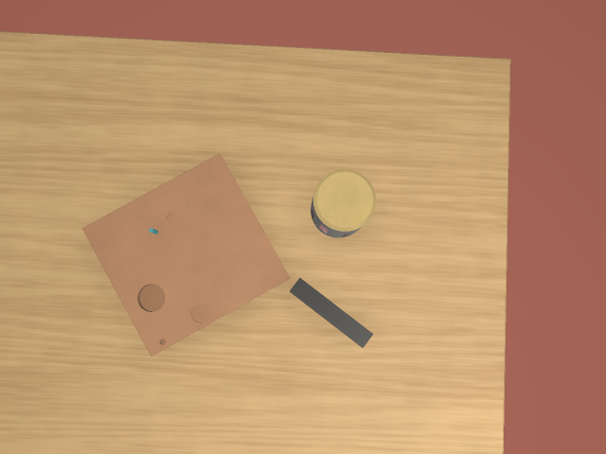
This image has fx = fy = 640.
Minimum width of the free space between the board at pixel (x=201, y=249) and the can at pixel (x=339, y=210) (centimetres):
6.3
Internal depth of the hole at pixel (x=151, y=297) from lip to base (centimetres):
1.5
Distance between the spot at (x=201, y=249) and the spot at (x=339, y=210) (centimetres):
19.9
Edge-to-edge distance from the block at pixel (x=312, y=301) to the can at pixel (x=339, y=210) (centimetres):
6.7
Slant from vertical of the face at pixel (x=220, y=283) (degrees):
90
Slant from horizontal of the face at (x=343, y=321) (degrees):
0
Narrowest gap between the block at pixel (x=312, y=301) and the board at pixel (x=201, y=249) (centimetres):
0.9
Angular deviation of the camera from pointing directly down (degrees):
5
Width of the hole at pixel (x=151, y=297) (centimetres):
3.6
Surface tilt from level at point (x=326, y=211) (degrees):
1
